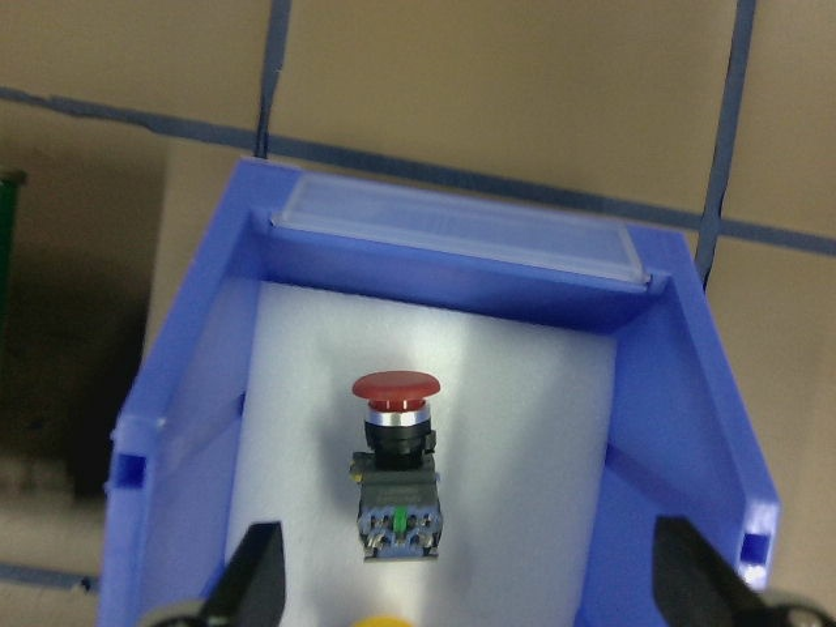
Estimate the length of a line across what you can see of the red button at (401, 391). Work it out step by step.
Physical size ≈ 3.7 cm
Opposite edges: (353, 391), (438, 391)
Size in the image = 438 − 353 = 85 px
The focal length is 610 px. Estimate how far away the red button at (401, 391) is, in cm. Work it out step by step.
Depth = focal length × physical size ÷ size in the image = 610 × 3.7 ÷ 85 = 26.6 cm
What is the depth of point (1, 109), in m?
0.300
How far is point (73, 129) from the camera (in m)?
0.302
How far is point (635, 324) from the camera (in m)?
0.275
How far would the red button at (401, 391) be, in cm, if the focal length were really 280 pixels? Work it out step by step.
Depth = focal length × physical size ÷ size in the image = 280 × 3.7 ÷ 85 = 12.2 cm
